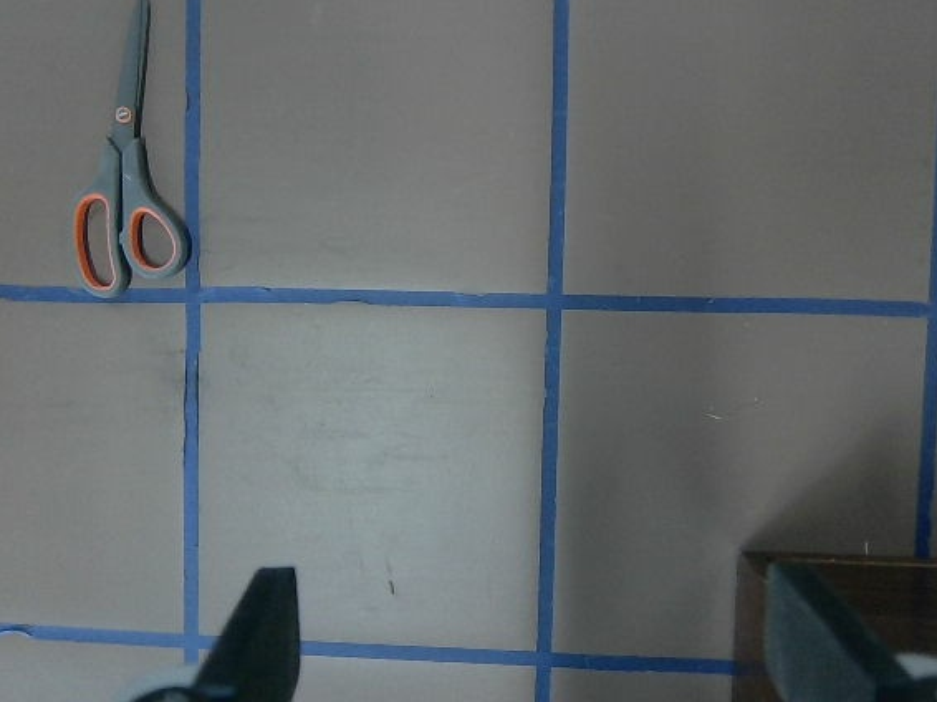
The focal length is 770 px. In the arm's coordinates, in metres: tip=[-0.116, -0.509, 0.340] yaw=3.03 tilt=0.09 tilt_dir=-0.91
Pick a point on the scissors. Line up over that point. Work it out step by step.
Scissors: at (123, 197)
Where the gripper would land: (521, 374)
Offset right in the image ≈ -0.264 m
Offset up in the image ≈ 0.117 m
Image right, in the arm's axes = (cos(yaw), sin(yaw)) = (cos(3.03), sin(3.03)) = (-0.994, 0.111)
Image up, in the arm's axes = (-sin(yaw), cos(yaw)) = (-0.111, -0.994)
Move = offset right × image right + offset up × image up = -0.264 × (-0.994, 0.111) + 0.117 × (-0.111, -0.994) = (0.249, -0.146) m
New position = tip + move = (-0.116, -0.509) + (0.249, -0.146) = (0.133, -0.655) m
Length of the move = √(0.249² + (-0.146)²) = 0.289 m
Lined up before the move (within 0.02 m)? 0.289 ≥ 0.02, so no
